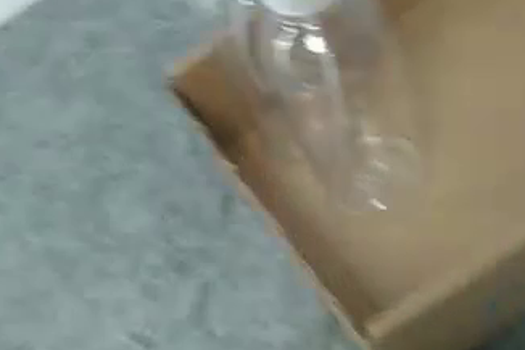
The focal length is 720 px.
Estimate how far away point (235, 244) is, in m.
0.32
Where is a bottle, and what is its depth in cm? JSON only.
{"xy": [329, 54], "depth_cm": 22.9}
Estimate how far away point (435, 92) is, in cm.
31.1
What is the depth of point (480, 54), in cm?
31.2
